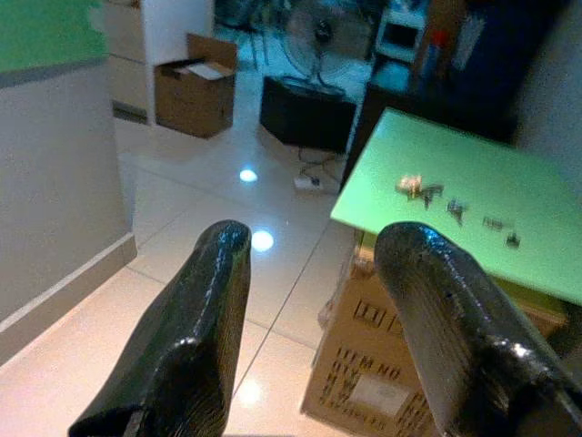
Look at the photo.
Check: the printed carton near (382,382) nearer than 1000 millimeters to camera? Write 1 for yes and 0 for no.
1
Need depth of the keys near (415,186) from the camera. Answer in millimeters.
About 639 millimeters.
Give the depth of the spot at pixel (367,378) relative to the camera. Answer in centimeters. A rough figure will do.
About 69 centimeters.
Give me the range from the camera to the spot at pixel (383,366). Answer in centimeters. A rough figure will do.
About 65 centimeters.
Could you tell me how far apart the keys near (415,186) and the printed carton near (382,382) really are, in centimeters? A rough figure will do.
About 36 centimeters.
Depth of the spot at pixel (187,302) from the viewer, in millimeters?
About 66 millimeters.
